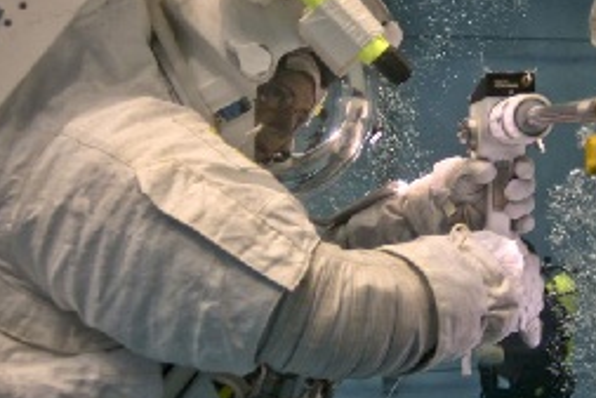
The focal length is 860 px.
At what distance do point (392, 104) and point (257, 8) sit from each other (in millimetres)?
4266

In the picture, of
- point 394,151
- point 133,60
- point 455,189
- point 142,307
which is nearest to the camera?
point 142,307

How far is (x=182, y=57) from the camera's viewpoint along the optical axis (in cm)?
182

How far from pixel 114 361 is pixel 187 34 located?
692 millimetres

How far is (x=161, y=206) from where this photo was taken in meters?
1.34

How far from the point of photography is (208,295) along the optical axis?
1.36 meters

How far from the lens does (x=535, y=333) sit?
2049 mm

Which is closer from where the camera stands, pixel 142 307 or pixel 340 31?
pixel 142 307

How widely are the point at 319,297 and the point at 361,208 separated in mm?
882

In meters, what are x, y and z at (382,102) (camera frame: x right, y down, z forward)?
(0.58, -0.66, 5.81)

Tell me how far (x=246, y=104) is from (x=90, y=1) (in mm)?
415

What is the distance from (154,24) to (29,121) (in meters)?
0.39

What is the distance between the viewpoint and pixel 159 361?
1.55m

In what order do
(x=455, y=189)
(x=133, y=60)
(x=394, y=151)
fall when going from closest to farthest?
(x=133, y=60), (x=455, y=189), (x=394, y=151)

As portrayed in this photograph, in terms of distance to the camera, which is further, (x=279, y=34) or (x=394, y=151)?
(x=394, y=151)

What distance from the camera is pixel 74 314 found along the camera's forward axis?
156 centimetres

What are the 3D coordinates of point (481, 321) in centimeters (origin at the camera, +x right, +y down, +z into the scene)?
(35, 24, 164)

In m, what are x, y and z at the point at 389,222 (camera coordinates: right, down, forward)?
(0.24, 0.06, 2.22)

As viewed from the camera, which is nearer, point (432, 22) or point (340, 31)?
point (340, 31)

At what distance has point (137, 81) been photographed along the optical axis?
5.36 ft

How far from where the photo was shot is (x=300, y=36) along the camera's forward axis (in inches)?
71.1

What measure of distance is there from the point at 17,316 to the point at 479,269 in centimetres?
83

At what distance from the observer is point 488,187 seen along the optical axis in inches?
80.1
